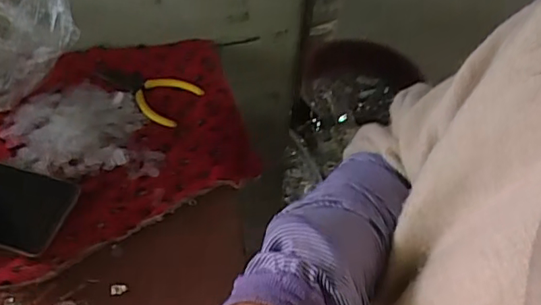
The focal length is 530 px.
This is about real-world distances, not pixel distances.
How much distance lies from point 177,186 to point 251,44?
0.915ft

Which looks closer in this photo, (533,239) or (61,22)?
(533,239)

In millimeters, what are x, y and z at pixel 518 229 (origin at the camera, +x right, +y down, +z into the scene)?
(131, 41, 287)

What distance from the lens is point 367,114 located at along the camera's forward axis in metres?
1.773

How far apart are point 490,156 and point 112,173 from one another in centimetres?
34.2

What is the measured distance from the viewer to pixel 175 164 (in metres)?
0.520

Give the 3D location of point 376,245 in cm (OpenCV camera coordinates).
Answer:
(7.5, 6.6, 38.0)

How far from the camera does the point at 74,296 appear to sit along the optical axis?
16.90 inches

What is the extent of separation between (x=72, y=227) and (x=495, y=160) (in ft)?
1.120

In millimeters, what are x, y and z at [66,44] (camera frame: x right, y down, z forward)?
(-213, -112, 553)

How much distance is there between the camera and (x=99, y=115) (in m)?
0.553

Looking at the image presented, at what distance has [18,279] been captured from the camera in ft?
1.413

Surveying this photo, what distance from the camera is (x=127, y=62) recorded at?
59.6 cm

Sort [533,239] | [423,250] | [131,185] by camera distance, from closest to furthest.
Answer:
[533,239]
[423,250]
[131,185]

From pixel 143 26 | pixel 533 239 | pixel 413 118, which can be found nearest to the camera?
pixel 533 239

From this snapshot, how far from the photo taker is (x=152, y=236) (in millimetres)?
473

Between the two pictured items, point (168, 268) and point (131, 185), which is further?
point (131, 185)

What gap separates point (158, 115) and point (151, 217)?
127 millimetres

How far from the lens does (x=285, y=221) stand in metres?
0.375

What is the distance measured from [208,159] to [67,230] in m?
0.145

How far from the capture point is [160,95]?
591mm

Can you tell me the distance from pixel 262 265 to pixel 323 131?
0.908m
